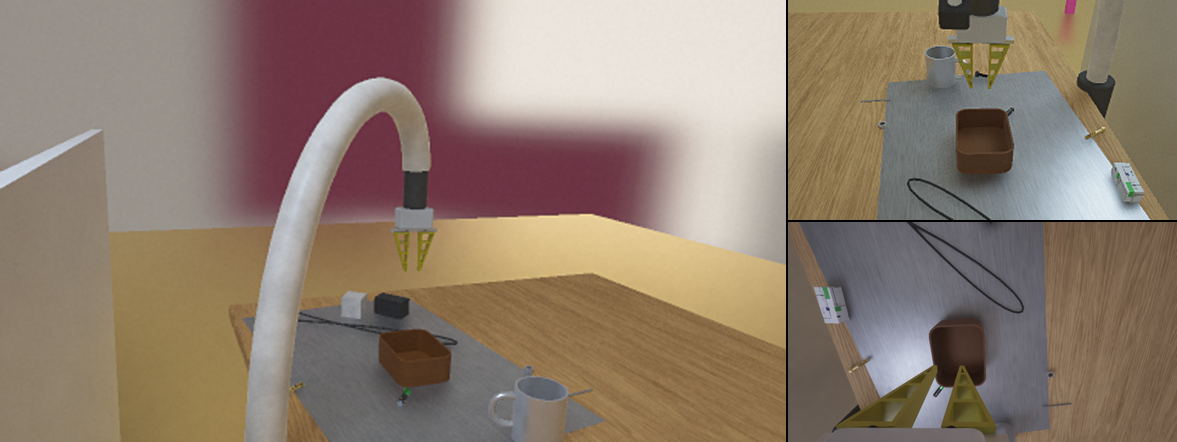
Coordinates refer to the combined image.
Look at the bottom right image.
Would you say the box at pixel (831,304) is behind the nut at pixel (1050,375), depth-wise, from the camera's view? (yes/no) No
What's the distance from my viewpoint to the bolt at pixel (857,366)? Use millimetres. 315 millimetres
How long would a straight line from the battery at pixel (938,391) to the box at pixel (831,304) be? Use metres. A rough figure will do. 0.26 metres
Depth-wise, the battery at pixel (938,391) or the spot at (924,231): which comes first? The spot at (924,231)
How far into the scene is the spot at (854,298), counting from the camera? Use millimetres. 281 millimetres
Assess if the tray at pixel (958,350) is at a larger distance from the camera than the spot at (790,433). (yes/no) No
